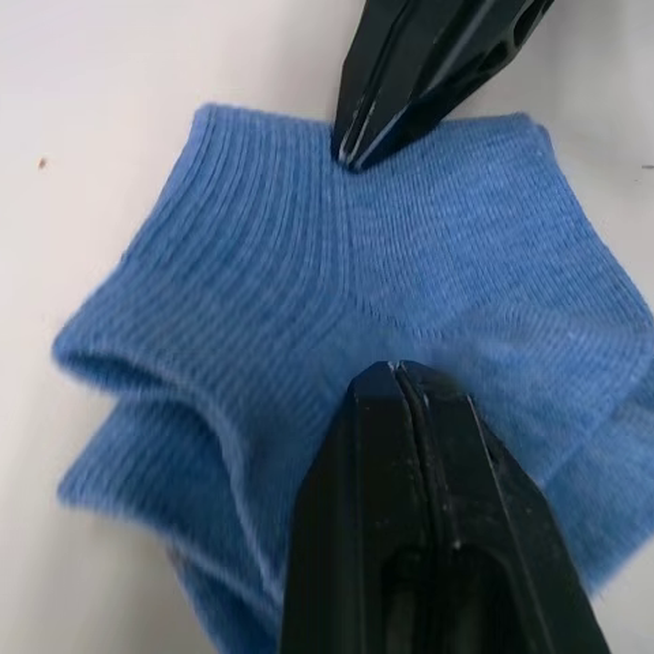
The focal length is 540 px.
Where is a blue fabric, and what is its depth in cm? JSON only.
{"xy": [279, 271], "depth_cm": 10.0}
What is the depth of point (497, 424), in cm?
8.6
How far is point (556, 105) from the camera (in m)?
0.142
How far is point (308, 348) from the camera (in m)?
0.094
